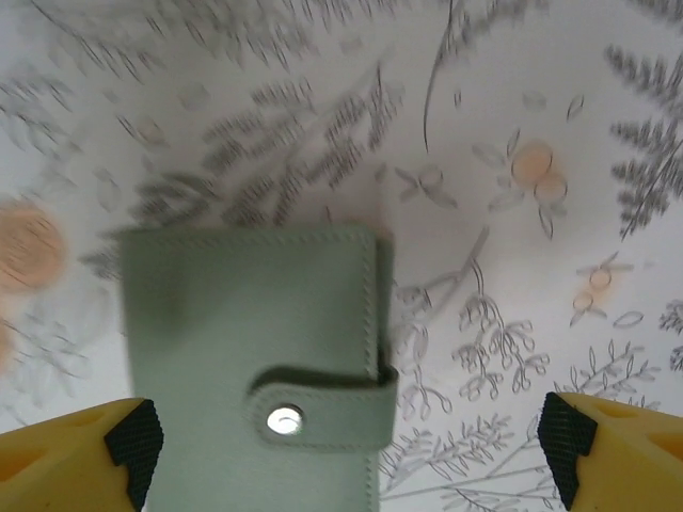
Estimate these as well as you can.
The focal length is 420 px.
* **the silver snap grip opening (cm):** 1.0
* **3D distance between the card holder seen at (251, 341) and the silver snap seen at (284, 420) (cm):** 2.5
